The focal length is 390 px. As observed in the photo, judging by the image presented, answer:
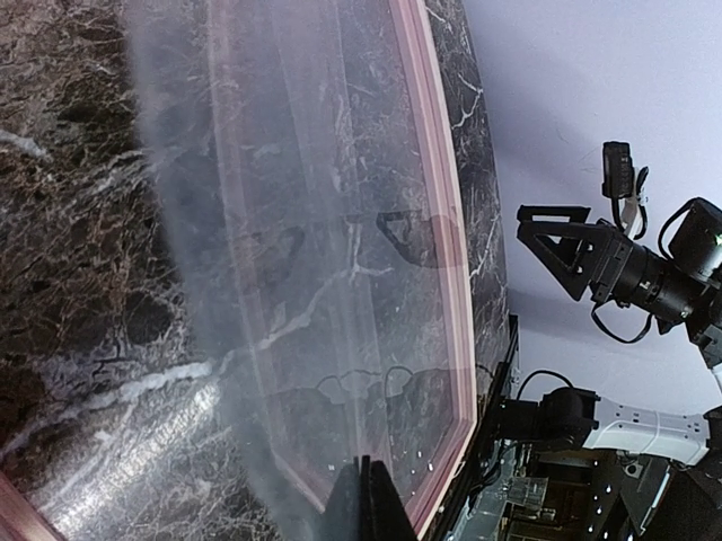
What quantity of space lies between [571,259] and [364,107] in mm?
224

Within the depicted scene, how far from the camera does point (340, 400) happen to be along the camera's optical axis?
0.195 meters

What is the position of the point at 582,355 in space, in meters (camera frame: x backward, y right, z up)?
(-0.638, 0.442, -0.160)

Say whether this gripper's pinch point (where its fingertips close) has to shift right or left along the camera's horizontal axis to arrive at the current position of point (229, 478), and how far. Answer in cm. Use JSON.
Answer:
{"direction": "left", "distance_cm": 5.0}

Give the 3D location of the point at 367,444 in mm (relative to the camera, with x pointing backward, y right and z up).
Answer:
(-221, 10, -106)

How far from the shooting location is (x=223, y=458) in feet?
0.428

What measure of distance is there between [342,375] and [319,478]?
0.056 meters

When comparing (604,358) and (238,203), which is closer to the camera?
(238,203)

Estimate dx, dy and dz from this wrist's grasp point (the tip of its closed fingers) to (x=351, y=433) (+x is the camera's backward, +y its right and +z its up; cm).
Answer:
(-11.4, -0.2, -3.7)

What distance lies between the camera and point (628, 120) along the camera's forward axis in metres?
0.436

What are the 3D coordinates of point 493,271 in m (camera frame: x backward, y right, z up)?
(-0.490, 0.188, 0.001)

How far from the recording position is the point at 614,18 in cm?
37.9

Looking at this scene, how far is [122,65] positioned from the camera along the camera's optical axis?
0.304ft

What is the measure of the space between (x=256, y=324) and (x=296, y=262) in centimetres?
3.4

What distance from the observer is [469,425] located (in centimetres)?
36.8

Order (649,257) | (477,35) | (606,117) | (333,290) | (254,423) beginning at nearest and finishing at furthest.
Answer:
(254,423) < (333,290) < (649,257) < (606,117) < (477,35)

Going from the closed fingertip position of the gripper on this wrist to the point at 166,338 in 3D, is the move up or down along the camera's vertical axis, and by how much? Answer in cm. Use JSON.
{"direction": "up", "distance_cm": 3.3}

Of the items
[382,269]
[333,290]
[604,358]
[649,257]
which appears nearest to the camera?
[333,290]

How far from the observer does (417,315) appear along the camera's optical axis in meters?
0.276

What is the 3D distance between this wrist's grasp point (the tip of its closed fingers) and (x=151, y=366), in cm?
7.1

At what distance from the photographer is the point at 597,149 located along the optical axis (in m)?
0.481

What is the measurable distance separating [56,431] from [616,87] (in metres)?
0.658

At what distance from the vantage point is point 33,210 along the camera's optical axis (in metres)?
0.076

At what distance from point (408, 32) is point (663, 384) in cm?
76.6

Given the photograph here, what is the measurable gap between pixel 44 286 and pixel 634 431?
23.40 inches

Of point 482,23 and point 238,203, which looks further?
point 482,23
